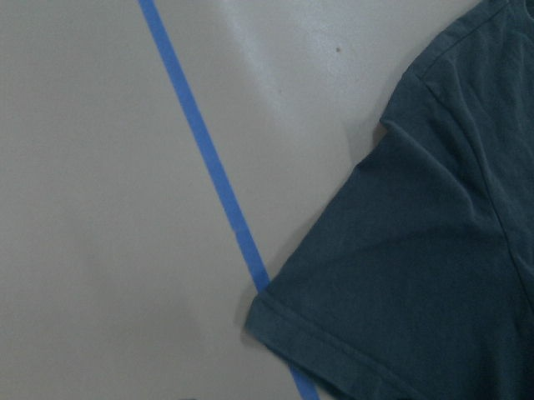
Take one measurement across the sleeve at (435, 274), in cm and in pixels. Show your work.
Real size ≈ 14.0 cm
Edge pixels: (328, 204), (499, 317)
Apparent size = sqrt((499 - 328)^2 + (317 - 204)^2) = 205 px
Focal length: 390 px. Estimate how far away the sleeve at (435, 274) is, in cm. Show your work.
Distance from the camera = focal length * real size / apparent size = 390 * 14.0 / 205 = 26.6 cm
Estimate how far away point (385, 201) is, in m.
0.265
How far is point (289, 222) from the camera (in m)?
0.253
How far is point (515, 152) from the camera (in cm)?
29.5
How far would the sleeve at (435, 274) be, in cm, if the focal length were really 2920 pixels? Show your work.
Distance from the camera = focal length * real size / apparent size = 2920 * 14.0 / 205 = 199.4 cm
